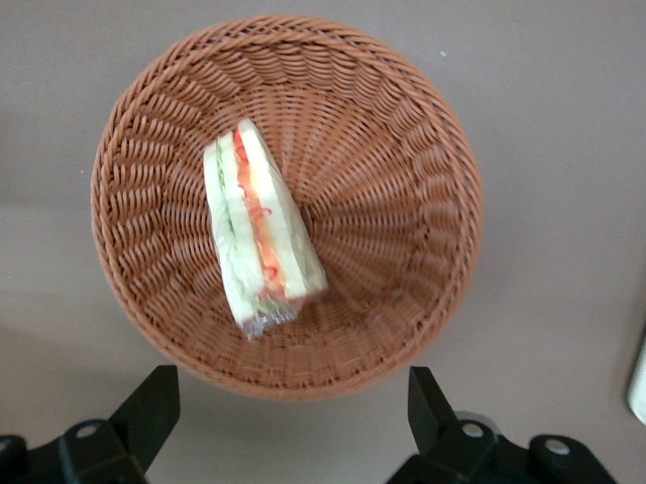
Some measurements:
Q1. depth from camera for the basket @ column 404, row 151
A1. 31.8 cm

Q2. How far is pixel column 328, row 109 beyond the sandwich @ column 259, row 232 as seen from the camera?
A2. 6.5 cm

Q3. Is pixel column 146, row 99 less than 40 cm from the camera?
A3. yep

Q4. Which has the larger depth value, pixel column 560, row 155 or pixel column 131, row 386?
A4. pixel column 131, row 386

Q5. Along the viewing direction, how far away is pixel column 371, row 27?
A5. 30.5 cm

